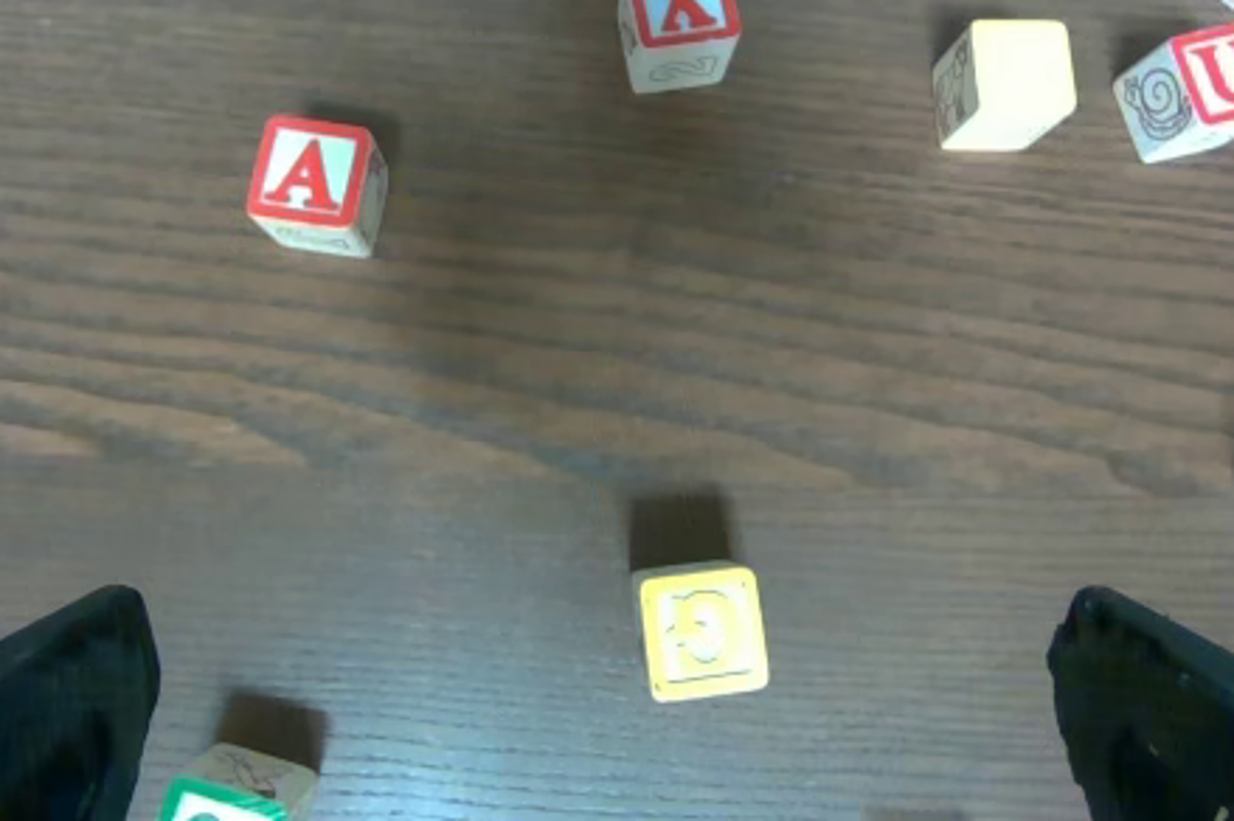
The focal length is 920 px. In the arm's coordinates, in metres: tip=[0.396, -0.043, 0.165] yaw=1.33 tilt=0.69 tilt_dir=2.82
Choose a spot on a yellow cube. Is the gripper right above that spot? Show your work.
Yellow cube: at (698, 597)
Where the gripper would land: (550, 573)
Gap right in the image ≈ 0.037 m
Gap up in the image ≈ -0.004 m
Image right, in the arm's axes = (cos(yaw), sin(yaw)) = (cos(1.33), sin(1.33)) = (0.238, 0.971)
Image up, in the arm's axes = (-sin(yaw), cos(yaw)) = (-0.971, 0.238)
Move = gap right · image right + gap up · image up = 0.037 · (0.238, 0.971) + (-0.004) · (-0.971, 0.238) = (0.013, 0.035) m
Target = tip + move = (0.396, -0.043) + (0.013, 0.035) = (0.409, -0.008) m
Distance to move = √(0.013² + 0.035²) = 0.037 m
Lined up (within 0.02 m)? 0.037 ≥ 0.02, so no
